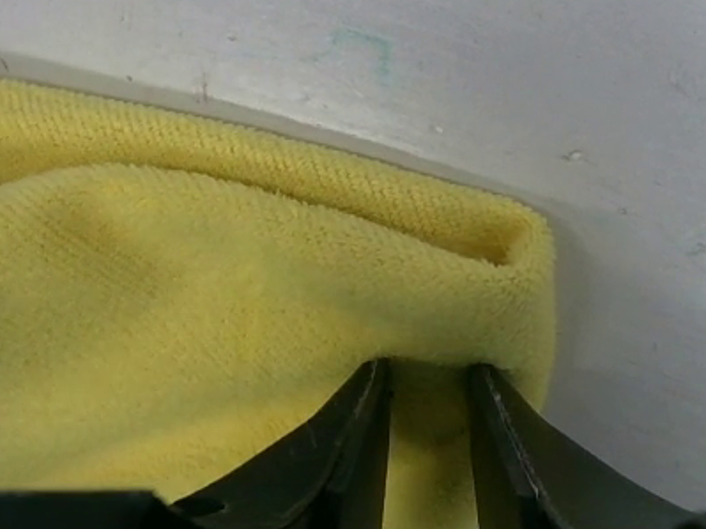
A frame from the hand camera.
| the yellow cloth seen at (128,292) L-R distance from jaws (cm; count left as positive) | +6.3 |
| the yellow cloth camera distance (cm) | 14.5 |
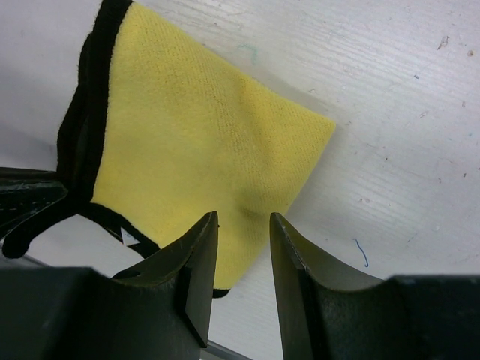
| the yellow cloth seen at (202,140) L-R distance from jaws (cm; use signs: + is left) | +2.3 |
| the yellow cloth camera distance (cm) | 16.5 |
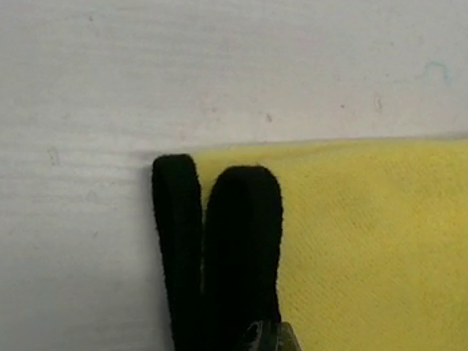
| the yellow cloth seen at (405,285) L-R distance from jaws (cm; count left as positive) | -4.9 |
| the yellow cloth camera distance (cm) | 20.8 |
